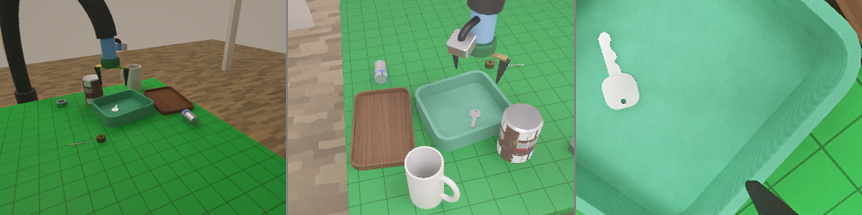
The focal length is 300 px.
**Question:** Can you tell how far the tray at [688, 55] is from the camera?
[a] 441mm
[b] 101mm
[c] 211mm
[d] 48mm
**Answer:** c

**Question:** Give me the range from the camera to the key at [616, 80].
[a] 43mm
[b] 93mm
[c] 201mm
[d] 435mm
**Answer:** c

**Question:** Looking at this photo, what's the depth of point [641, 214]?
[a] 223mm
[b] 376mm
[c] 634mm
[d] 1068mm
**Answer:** a

